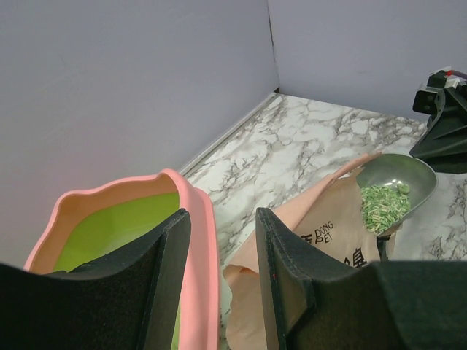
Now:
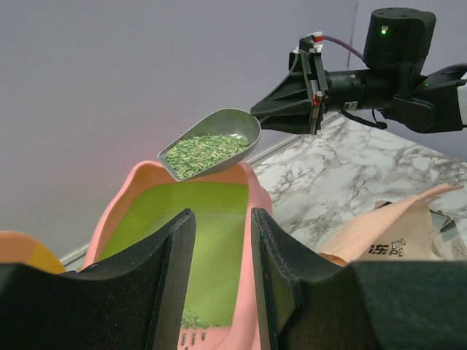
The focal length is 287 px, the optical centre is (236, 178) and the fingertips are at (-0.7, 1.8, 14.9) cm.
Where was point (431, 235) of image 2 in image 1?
[362, 209]
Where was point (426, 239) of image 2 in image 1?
[356, 215]
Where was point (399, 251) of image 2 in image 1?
[325, 237]
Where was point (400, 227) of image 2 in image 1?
[323, 211]
